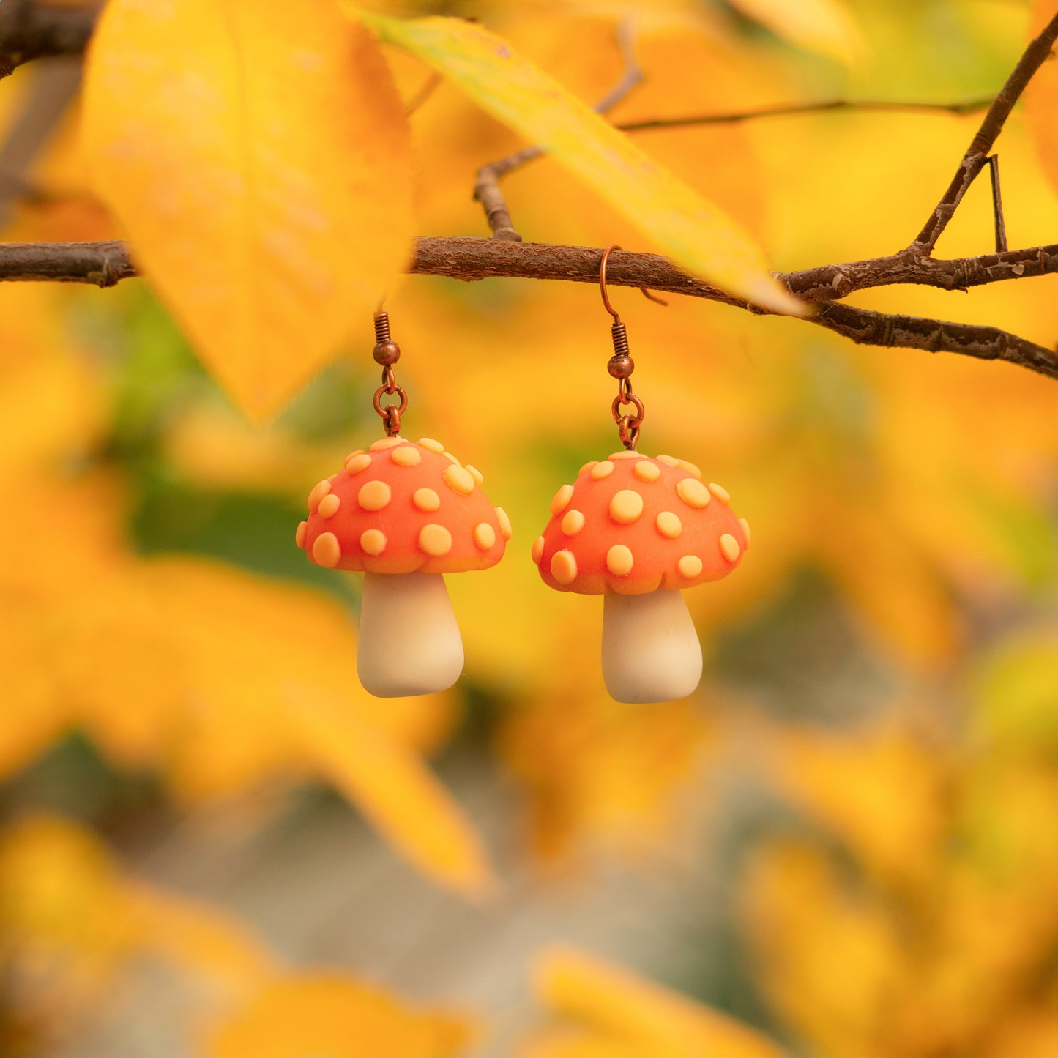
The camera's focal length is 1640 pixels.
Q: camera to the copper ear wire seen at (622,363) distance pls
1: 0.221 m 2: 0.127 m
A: 1: 0.221 m
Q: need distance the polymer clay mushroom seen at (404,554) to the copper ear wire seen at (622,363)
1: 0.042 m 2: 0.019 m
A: 1: 0.042 m
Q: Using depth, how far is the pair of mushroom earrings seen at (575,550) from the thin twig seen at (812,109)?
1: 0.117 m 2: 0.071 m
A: 2: 0.071 m
